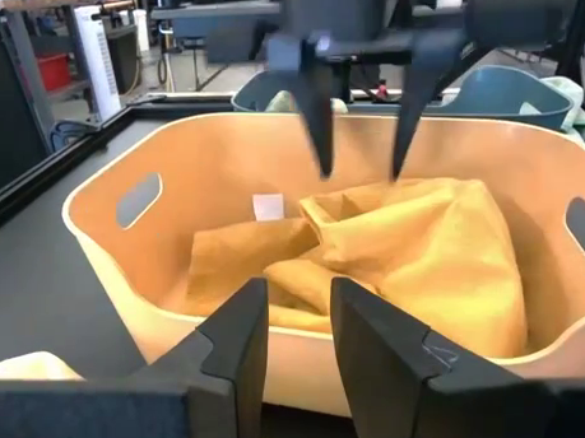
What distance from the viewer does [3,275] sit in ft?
1.131

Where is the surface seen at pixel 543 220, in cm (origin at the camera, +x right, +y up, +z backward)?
(15.6, -0.1, -26.8)

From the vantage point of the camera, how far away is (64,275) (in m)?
0.346

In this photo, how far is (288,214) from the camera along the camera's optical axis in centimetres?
34.7

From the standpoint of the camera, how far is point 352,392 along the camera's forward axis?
0.291ft

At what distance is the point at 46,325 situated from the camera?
11.64 inches

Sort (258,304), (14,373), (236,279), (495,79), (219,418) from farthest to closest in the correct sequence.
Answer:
(495,79), (236,279), (14,373), (258,304), (219,418)

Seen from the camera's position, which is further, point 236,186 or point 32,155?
point 32,155

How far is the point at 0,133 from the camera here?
1.531 metres

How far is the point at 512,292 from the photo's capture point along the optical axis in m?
0.217

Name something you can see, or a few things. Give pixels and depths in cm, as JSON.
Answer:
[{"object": "crumpled mustard-orange towel", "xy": [426, 255], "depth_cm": 22.6}]

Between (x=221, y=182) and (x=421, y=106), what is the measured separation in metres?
0.164

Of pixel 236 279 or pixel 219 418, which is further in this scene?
pixel 236 279

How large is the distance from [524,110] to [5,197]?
54.3 cm

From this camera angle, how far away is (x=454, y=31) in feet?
0.731

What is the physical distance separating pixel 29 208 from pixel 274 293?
33.1 centimetres

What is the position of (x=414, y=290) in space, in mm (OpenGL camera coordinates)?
(64, -38, -222)

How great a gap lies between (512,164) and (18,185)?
1.656 ft
